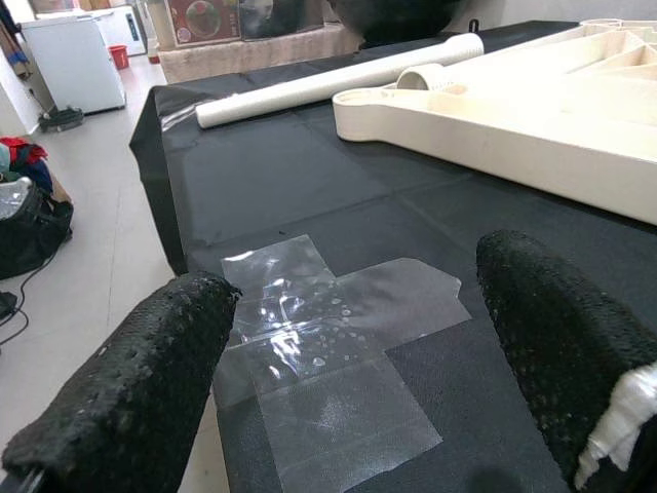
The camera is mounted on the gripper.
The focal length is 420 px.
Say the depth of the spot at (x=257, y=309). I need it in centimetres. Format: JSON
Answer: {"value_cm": 21.1}
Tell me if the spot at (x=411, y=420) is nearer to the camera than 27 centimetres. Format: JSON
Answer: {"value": true}
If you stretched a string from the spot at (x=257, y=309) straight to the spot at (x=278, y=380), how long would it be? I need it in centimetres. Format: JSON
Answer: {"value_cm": 4.8}
